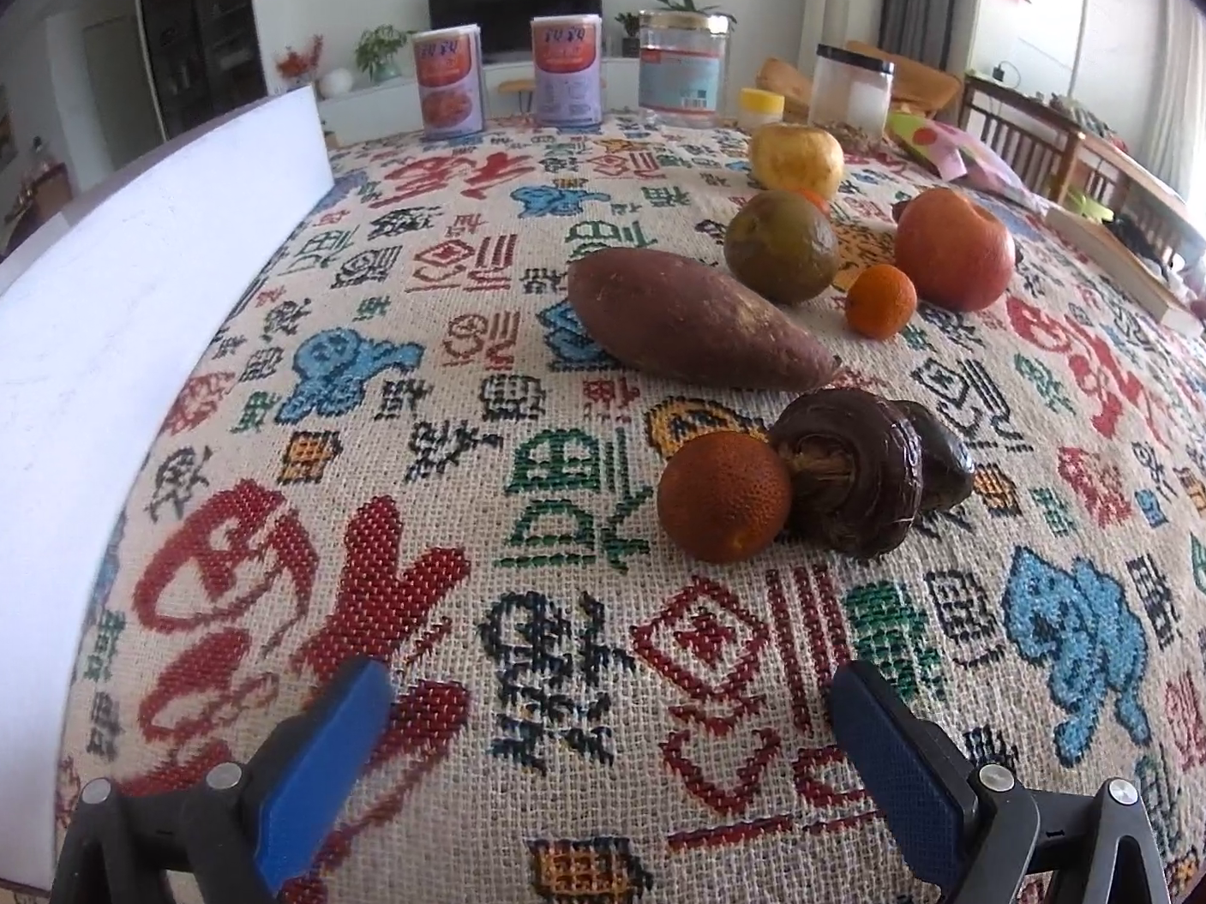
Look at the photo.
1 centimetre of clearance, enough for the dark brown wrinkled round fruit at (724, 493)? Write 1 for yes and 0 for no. 0
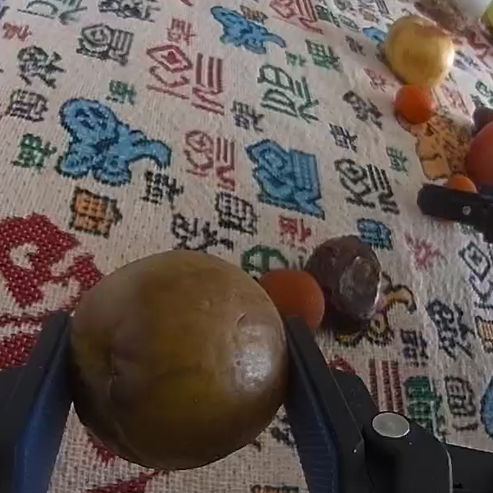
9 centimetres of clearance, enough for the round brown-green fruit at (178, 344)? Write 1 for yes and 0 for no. 1
